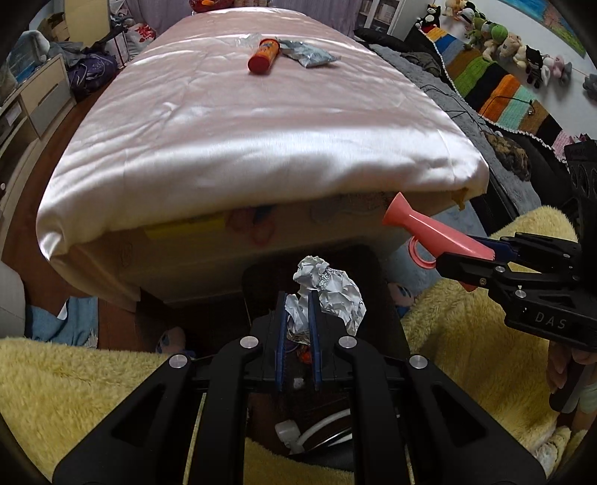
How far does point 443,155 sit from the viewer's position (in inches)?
8.03

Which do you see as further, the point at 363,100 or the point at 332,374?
the point at 363,100

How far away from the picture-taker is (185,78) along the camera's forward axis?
0.677ft

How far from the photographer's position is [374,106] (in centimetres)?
22.6

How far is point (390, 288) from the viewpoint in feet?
1.50

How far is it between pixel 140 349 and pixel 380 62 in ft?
2.63

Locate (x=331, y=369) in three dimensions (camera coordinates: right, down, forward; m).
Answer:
(0.011, 0.042, 0.066)

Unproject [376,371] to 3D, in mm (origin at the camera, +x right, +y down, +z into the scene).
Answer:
(24, 41, 61)

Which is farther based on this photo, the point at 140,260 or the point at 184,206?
the point at 140,260

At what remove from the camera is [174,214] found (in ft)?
0.49

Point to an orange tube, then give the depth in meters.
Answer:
[264,56], 0.207 meters

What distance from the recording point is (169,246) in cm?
27.3

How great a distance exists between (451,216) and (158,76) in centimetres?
90.9

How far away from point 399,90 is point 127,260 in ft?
1.54

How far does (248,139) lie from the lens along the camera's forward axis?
0.16m

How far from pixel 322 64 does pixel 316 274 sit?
1.034 ft

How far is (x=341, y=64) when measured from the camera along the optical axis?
0.28m

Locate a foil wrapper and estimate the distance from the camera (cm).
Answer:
(312, 56), 25.2 cm

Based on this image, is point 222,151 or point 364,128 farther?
point 364,128
